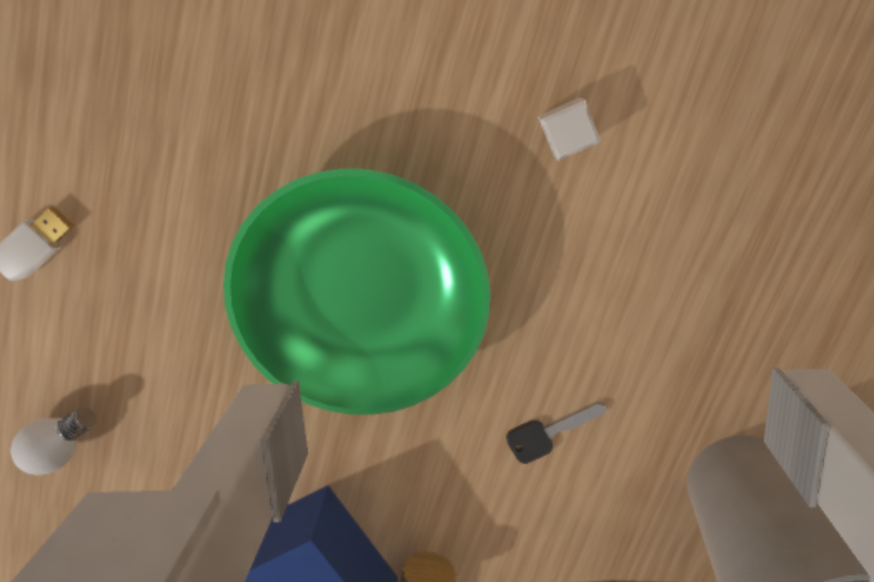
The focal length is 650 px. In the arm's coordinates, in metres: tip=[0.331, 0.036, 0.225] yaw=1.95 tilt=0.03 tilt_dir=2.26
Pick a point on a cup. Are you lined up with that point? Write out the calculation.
Cup: pixel (781, 542)
Going straight down, the gripper lands at: (498, 222)
Offset right in the image ≈ 0.108 m
Offset up in the image ≈ -0.115 m
Image right, in the arm's axes = (cos(yaw), sin(yaw)) = (cos(1.95), sin(1.95)) = (-0.370, 0.929)
Image up, in the arm's axes = (-sin(yaw), cos(yaw)) = (-0.929, -0.370)
Move = offset right * image right + offset up * image up = 0.108 * (-0.370, 0.929) + (-0.115) * (-0.929, -0.370) = (0.067, 0.143) m
Target = tip + move = (0.331, 0.036) + (0.067, 0.143) = (0.398, 0.179) m
Distance to move = sqrt(0.067^2 + 0.143^2) = 0.158 m
Lined up (within 0.02 m)? 0.158 >= 0.02, so no
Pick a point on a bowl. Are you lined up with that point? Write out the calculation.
Bowl: pixel (357, 291)
Going straight down, the gripper lands at: (498, 222)
Offset right in the image ≈ -0.067 m
Offset up in the image ≈ -0.030 m
Image right, in the arm's axes = (cos(yaw), sin(yaw)) = (cos(1.95), sin(1.95)) = (-0.370, 0.929)
Image up, in the arm's axes = (-sin(yaw), cos(yaw)) = (-0.929, -0.370)
Move = offset right * image right + offset up * image up = -0.067 * (-0.370, 0.929) + (-0.030) * (-0.929, -0.370) = (0.053, -0.051) m
Target = tip + move = (0.331, 0.036) + (0.053, -0.051) = (0.384, -0.015) m
Distance to move = sqrt(0.053^2 + (-0.051)^2) = 0.074 m
Lined up (within 0.02 m)? 0.074 >= 0.02, so no
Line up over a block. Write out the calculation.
Block: pixel (570, 128)
Going straight down, the gripper lands at: (498, 222)
Offset right in the image ≈ 0.030 m
Offset up in the image ≈ 0.044 m
Image right, in the arm's axes = (cos(yaw), sin(yaw)) = (cos(1.95), sin(1.95)) = (-0.370, 0.929)
Image up, in the arm's axes = (-sin(yaw), cos(yaw)) = (-0.929, -0.370)
Move = offset right * image right + offset up * image up = 0.030 * (-0.370, 0.929) + 0.044 * (-0.929, -0.370) = (-0.052, 0.012) m
Target = tip + move = (0.331, 0.036) + (-0.052, 0.012) = (0.279, 0.048) m
Distance to move = sqrt((-0.052)^2 + 0.012^2) = 0.053 m
Lined up before moving (within 0.02 m)? 0.053 >= 0.02, so no
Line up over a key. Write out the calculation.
Key: pixel (541, 434)
Going straight down, the gripper lands at: (498, 222)
Offset right in the image ≈ 0.020 m
Offset up in the image ≈ -0.112 m
Image right, in the arm's axes = (cos(yaw), sin(yaw)) = (cos(1.95), sin(1.95)) = (-0.370, 0.929)
Image up, in the arm's axes = (-sin(yaw), cos(yaw)) = (-0.929, -0.370)
Move = offset right * image right + offset up * image up = 0.020 * (-0.370, 0.929) + (-0.112) * (-0.929, -0.370) = (0.097, 0.060) m
Target = tip + move = (0.331, 0.036) + (0.097, 0.060) = (0.428, 0.096) m
Distance to move = sqrt(0.097^2 + 0.060^2) = 0.114 m
Lined up before moving (within 0.02 m)? 0.114 >= 0.02, so no
